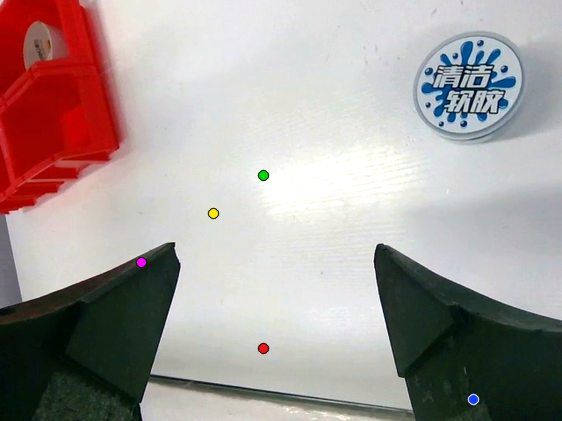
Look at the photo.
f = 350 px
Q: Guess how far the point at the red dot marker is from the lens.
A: 39.9cm
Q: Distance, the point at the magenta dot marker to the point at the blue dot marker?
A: 10.1cm
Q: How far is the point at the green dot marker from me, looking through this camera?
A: 37.5cm
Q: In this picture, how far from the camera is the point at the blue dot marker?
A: 7.1cm
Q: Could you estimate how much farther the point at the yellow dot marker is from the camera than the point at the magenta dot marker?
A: 30.0cm
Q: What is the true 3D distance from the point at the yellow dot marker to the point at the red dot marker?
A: 16.9cm
